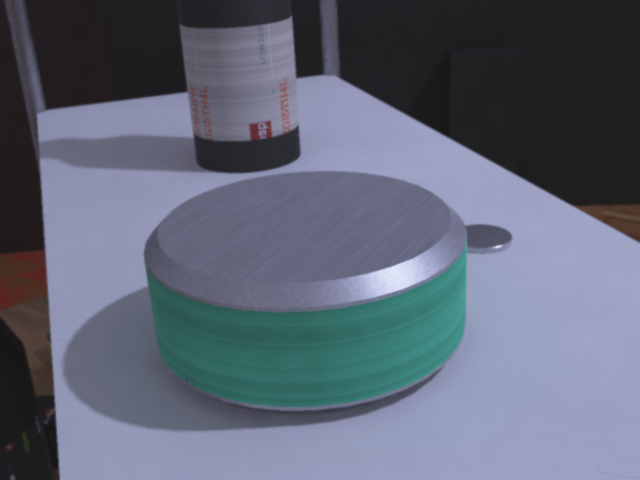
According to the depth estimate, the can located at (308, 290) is 17.9 centimetres from the camera.
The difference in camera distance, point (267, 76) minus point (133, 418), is 15.3 centimetres.
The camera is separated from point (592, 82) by 64.9 centimetres.
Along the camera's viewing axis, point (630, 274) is 25.1 centimetres out.
